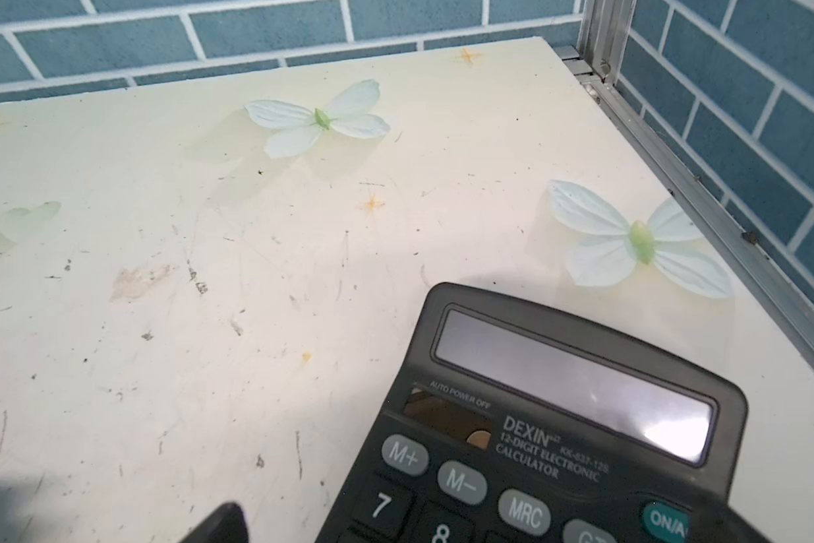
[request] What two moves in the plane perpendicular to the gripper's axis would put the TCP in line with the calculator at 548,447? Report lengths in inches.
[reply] Move the gripper 1.2 in right and 1.3 in down.
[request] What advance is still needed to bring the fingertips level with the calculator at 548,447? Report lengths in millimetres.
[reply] I'd say 49 mm.
